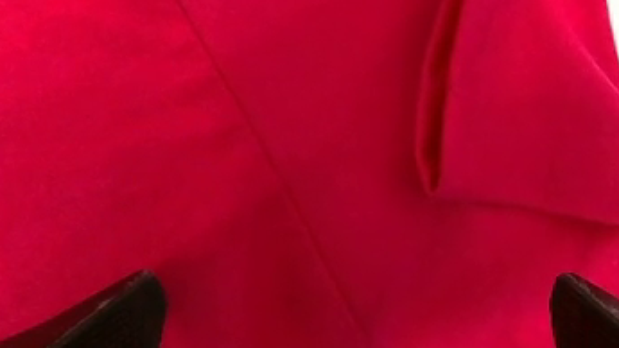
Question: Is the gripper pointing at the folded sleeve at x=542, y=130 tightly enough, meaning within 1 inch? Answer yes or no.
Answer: no

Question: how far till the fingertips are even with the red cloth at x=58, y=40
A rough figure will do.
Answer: ~1 inch

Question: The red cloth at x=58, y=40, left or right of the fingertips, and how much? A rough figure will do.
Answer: left by 2 inches

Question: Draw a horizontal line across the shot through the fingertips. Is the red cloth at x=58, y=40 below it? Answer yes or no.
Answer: no

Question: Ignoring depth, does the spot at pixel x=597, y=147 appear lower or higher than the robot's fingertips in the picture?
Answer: higher

